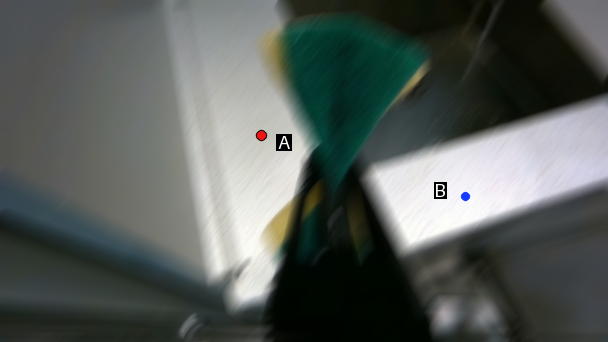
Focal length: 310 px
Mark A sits 40.0 centimeters from the camera.
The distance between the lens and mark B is 34.8 centimeters.
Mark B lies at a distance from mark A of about 25.4 centimeters.
